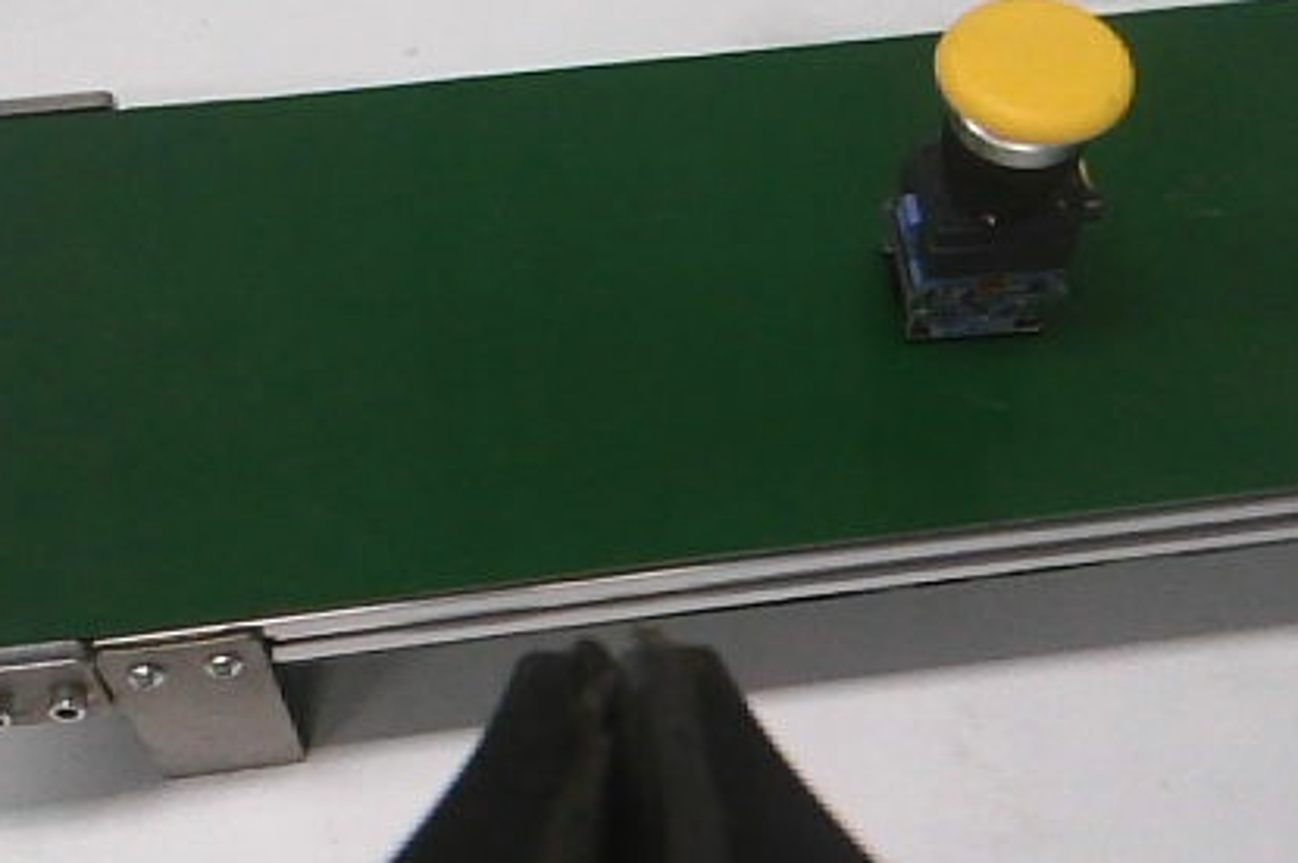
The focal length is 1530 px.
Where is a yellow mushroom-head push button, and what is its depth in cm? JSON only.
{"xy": [993, 204], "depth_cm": 31.8}
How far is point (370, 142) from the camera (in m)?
0.39
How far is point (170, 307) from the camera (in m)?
0.36
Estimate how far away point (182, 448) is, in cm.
33.6
